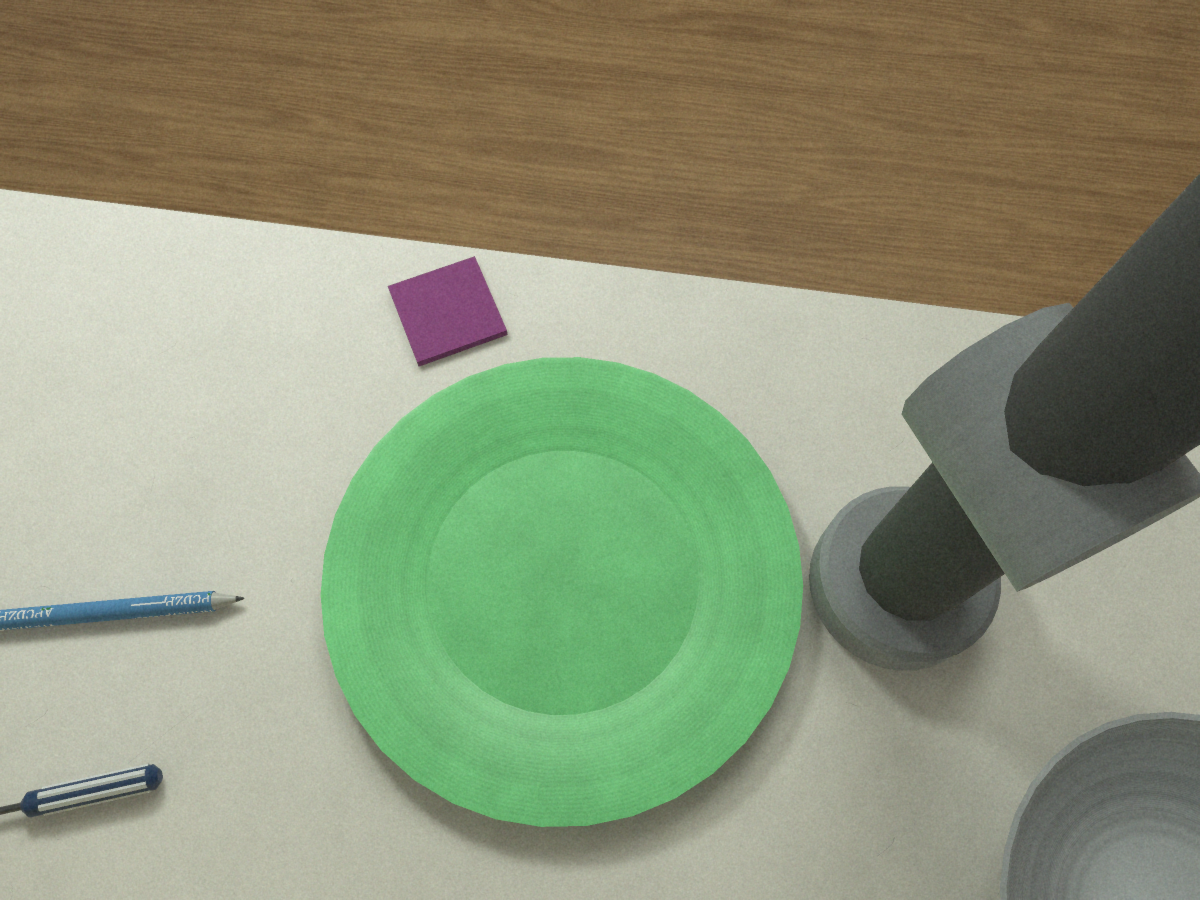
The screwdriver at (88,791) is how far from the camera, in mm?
489 millimeters.
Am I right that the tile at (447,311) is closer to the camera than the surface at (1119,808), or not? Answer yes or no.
No.
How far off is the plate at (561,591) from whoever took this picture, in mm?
539 millimeters.
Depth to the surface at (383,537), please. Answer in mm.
542 millimeters.
